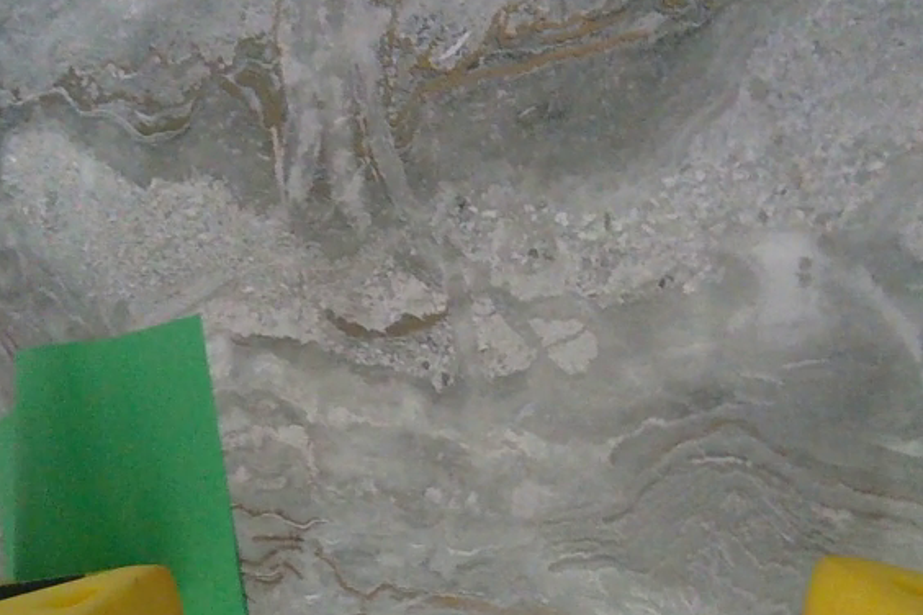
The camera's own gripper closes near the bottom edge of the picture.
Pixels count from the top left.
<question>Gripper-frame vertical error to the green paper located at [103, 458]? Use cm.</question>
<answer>down 6.6 cm</answer>
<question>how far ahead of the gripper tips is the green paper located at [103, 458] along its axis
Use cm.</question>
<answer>12.9 cm</answer>
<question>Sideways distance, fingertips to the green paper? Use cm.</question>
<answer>left 14.4 cm</answer>
